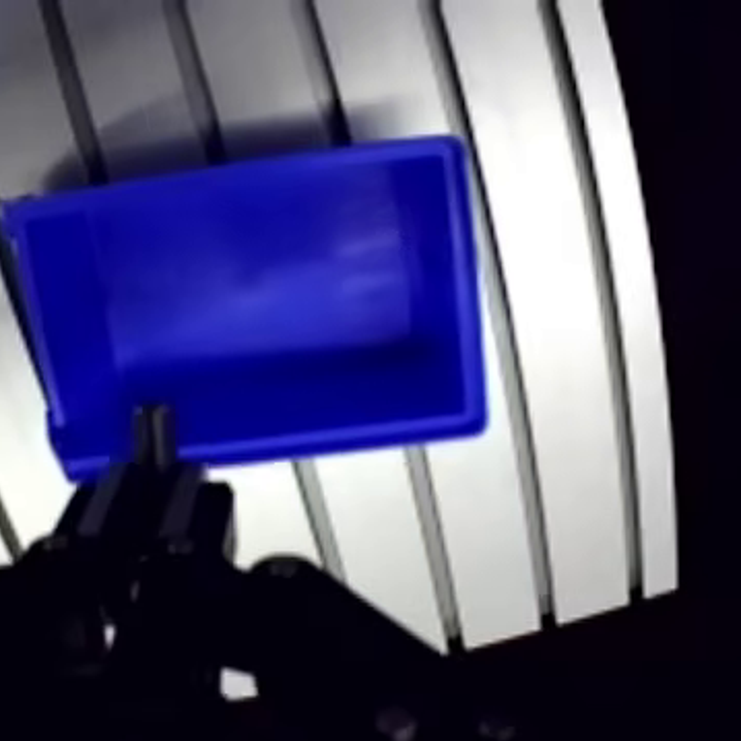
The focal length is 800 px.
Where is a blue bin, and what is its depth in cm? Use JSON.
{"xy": [252, 287], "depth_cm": 32.7}
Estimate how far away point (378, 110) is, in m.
0.304
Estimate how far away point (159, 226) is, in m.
0.318
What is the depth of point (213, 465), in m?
0.275
